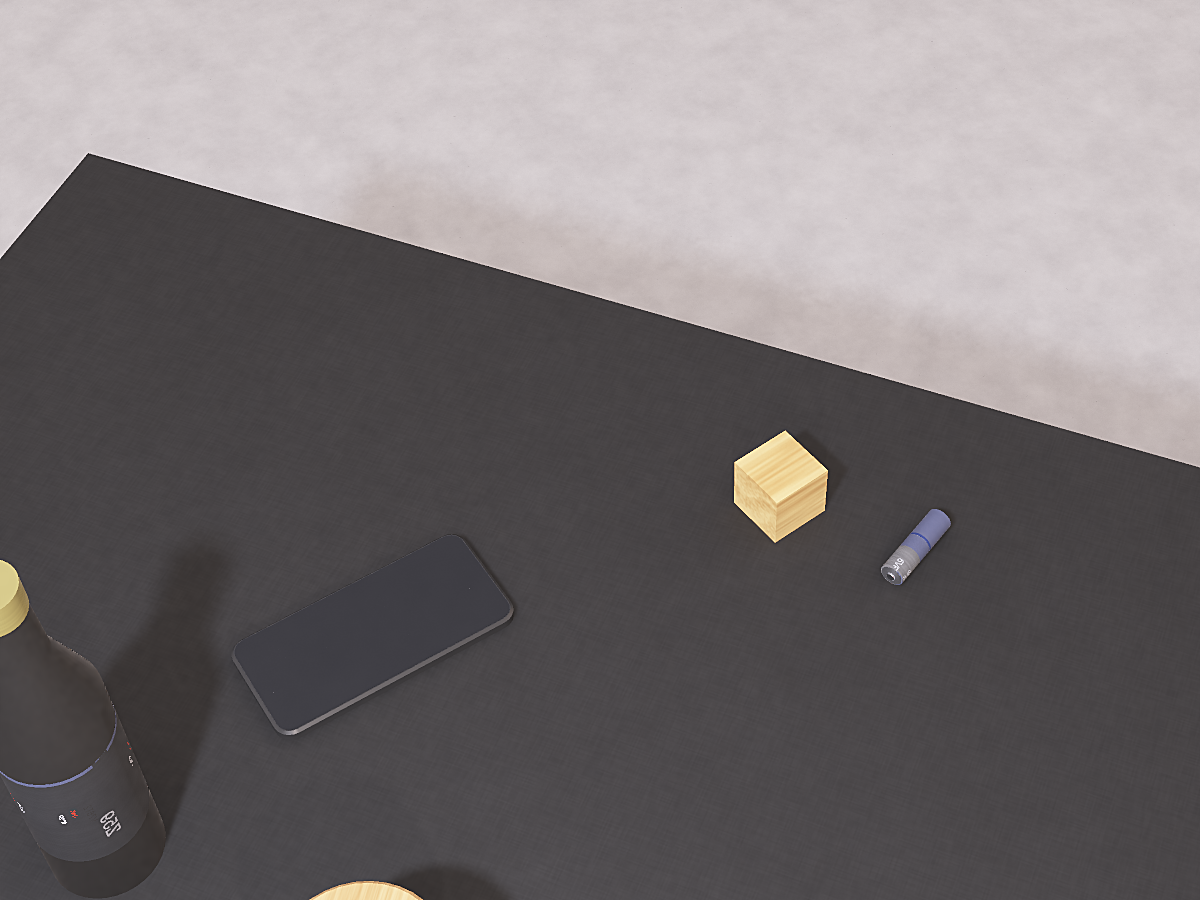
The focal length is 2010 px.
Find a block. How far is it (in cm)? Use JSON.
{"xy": [780, 486], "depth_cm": 112.1}
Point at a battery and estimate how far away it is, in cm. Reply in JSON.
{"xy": [915, 546], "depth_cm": 112.0}
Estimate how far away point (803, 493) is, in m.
1.126
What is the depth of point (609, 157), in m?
2.701
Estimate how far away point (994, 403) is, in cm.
240.5
